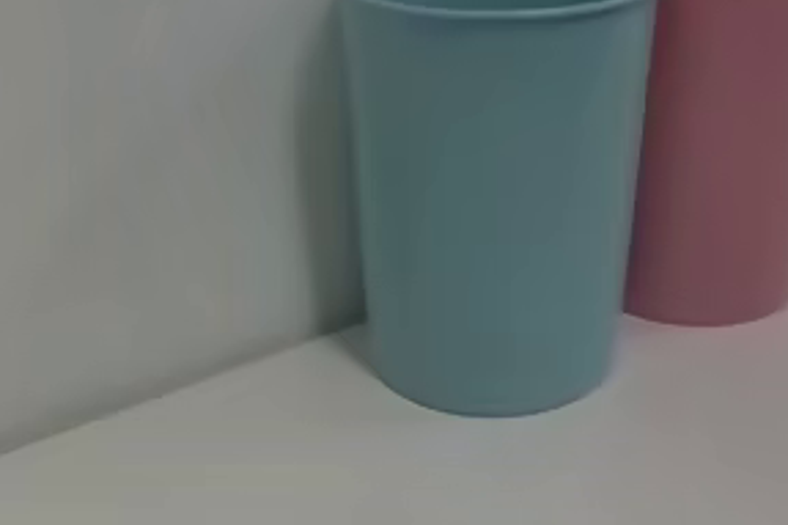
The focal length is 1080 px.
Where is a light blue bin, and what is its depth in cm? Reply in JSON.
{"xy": [495, 130], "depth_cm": 51.7}
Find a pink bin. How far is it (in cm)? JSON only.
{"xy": [753, 39], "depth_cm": 58.3}
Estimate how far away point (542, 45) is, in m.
0.492
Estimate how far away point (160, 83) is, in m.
0.561
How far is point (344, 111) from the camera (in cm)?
63.0
